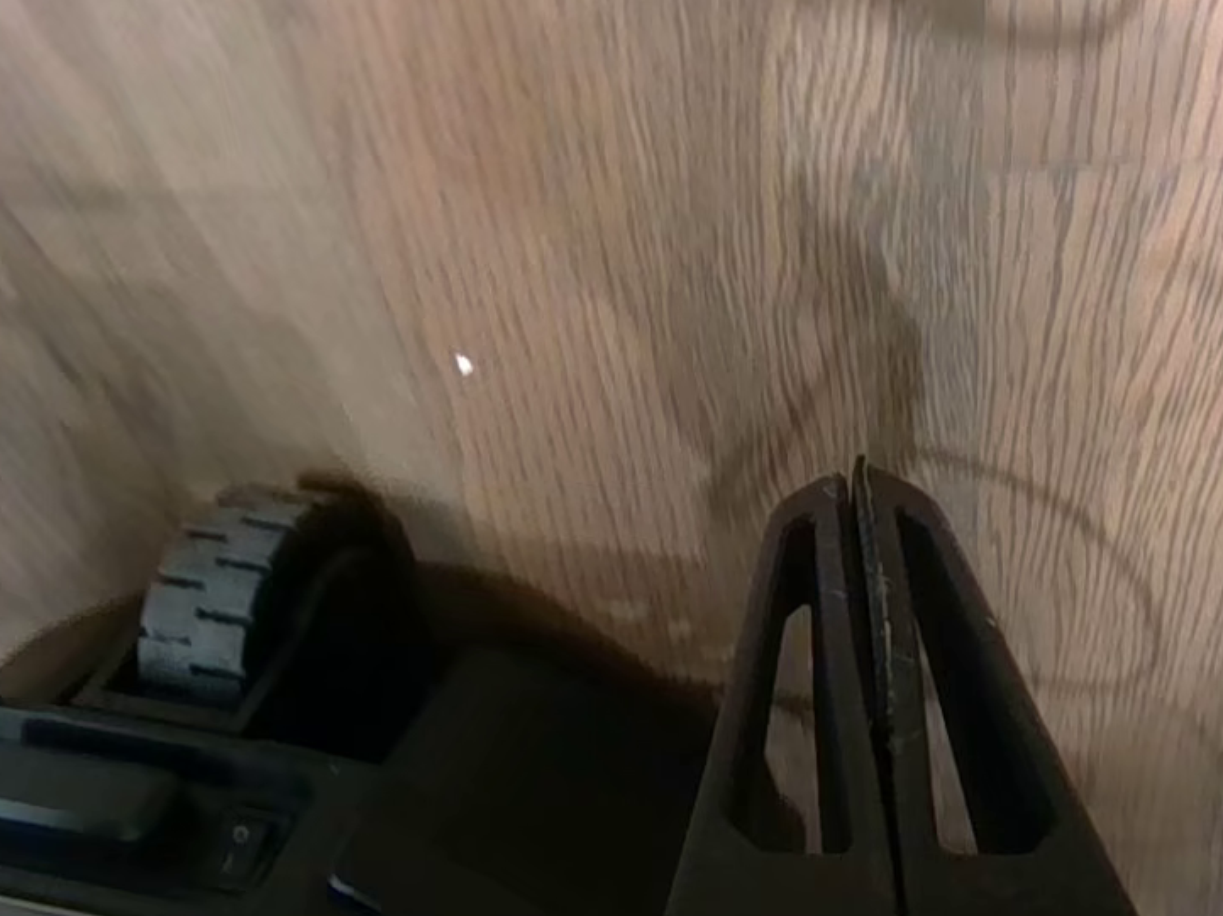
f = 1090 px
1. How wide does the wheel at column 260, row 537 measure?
That'd be about 0.062m.
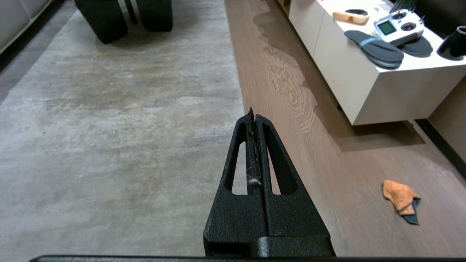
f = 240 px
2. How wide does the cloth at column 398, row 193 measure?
That'd be about 0.101m.
